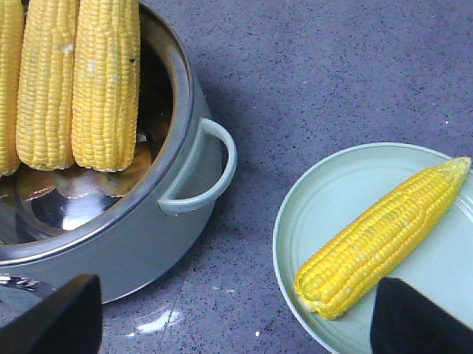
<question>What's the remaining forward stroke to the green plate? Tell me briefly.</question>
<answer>Approx. 0.219 m.</answer>
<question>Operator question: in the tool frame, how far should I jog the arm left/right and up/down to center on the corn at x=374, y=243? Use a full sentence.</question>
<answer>Move the gripper 0.102 m to the right and 0.084 m down.</answer>
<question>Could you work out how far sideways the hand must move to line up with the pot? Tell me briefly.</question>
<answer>0.165 m to the left or so.</answer>
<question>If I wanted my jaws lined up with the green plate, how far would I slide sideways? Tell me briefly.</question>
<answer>0.188 m to the right, roughly.</answer>
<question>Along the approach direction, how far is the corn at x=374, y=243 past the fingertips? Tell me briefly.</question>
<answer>About 0.202 m.</answer>
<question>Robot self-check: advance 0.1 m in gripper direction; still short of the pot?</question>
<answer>Yes.</answer>
